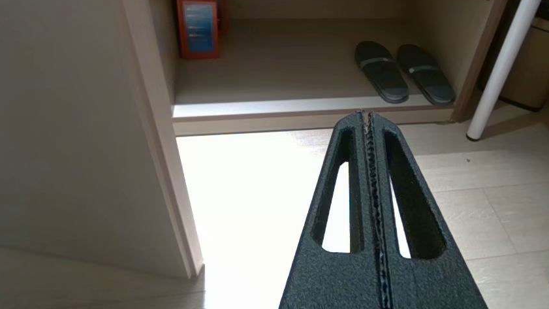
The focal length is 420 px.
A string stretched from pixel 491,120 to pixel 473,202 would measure 33.8 centimetres.
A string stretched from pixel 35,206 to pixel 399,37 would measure 111.9 centimetres.
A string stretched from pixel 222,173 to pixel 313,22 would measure 65.4 centimetres.
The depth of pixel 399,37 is 136.5 centimetres.
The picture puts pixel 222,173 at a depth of 106.8 centimetres.
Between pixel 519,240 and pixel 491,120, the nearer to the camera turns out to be pixel 519,240.
